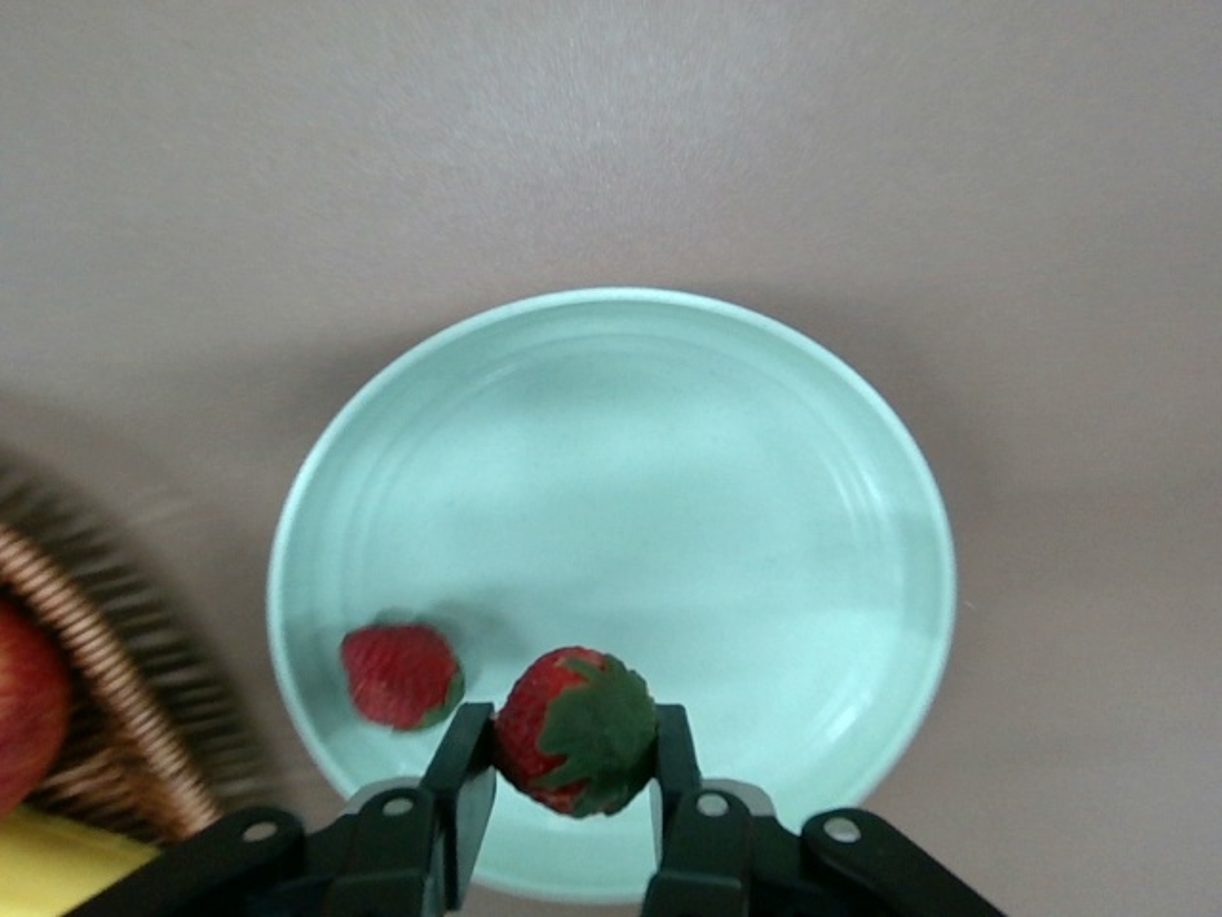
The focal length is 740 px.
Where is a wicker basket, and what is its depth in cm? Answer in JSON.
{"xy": [115, 677], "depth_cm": 20.0}
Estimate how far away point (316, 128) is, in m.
0.194
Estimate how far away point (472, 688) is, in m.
0.243
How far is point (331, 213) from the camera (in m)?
0.201
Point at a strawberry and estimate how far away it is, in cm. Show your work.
Location: (577, 730)
Endpoints: (535, 802), (625, 667)
Span in pixels = sqrt((625 - 535)**2 + (802 - 667)**2) = 162 px
Physical span ~ 3.1 cm
Distance from the camera = focal length * physical span / span in pixels = 740 * 3.1 / 162 = 14.2 cm
